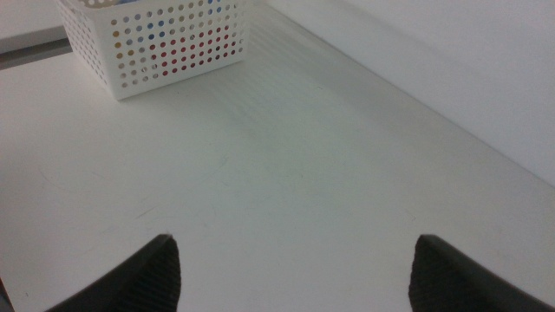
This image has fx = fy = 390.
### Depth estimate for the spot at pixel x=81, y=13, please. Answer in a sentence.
The depth at the spot at pixel x=81, y=13 is 48.6 cm.

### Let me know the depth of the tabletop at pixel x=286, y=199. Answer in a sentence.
Looking through the camera, the tabletop at pixel x=286, y=199 is about 48.7 cm away.

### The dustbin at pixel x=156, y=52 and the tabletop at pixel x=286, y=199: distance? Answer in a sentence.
The straight-line distance between the dustbin at pixel x=156, y=52 and the tabletop at pixel x=286, y=199 is 28.7 cm.

